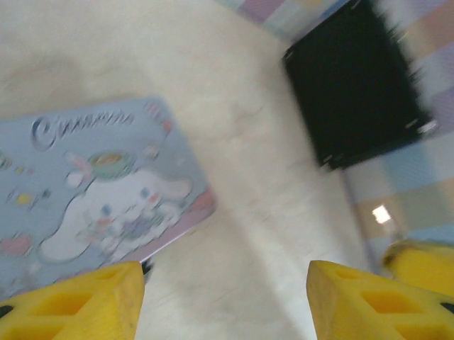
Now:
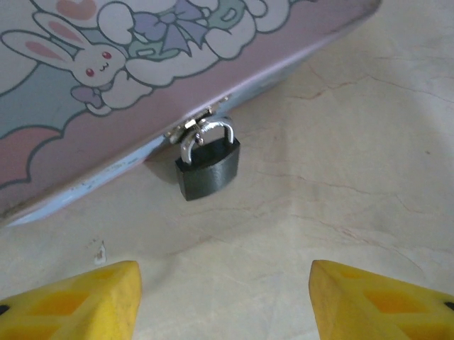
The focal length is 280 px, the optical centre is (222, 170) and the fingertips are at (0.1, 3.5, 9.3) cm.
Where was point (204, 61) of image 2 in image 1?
[149, 239]
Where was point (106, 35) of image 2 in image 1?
[112, 232]
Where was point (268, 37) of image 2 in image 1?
[173, 226]
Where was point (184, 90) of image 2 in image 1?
[142, 250]
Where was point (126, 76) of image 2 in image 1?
[120, 247]
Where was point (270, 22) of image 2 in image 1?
[174, 220]
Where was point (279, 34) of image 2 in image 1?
[178, 224]
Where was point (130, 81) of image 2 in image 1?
[122, 249]
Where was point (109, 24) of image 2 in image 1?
[114, 228]
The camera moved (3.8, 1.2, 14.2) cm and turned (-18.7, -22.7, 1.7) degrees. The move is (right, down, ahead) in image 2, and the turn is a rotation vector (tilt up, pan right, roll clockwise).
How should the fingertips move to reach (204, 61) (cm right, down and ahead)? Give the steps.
Same point in image 1: (149, 239)
Lens distortion: small
Corrected for the turn = (149, 239) rotated by (18.7, 22.7, -1.7) degrees = (264, 145)
Disparity in y = 145 - 61 = 84 px
Pixels from centre = 145 - 170 = -25 px
Depth = (focal length * move down - pixels from centre * move ahead) / disparity = (280 * 1.2 - (-25) * 14.2) / 84 = (336 - (-355)) / 84 = 691 / 84 = 8.2 cm
Right of the camera = (x - centre x) * depth / focal length = (204 - 222) * 8.2 / 280 = -0.5 cm
Down from the camera = (y - centre y) * depth / focal length = (61 - 170) * 8.2 / 280 = -3.2 cm
From the fingertips = (right, down, depth) - fingertips = (-0.5, -3.2, 8.2) - (0.1, 3.5, 9.3) = (-0.6, -6.7, -1.1) cm
If I closed now, would that point be between the fingertips? no
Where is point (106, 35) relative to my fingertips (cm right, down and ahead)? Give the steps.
Same point in image 1: (112, 232)
Lens distortion: small
Corrected for the turn = (112, 232) rotated by (18.7, 22.7, -1.7) degrees = (230, 139)
Disparity in x = 230 - 106 = 124 px
Pixels from centre = 230 - 222 = 8 px
Depth = (focal length * move right - pixels from centre * move ahead) / disparity = (280 * 3.8 - 8 * 14.2) / 124 = (1064 - 113.6) / 124 = 950.4 / 124 = 7.7 cm
Right of the camera = (x - centre x) * depth / focal length = (106 - 222) * 7.7 / 280 = -3.2 cm
Down from the camera = (y - centre y) * depth / focal length = (35 - 170) * 7.7 / 280 = -3.7 cm
From the fingertips = (right, down, depth) - fingertips = (-3.2, -3.7, 7.7) - (0.1, 3.5, 9.3) = (-3.3, -7.2, -1.6) cm
If I closed now, would that point be between the fingertips? no
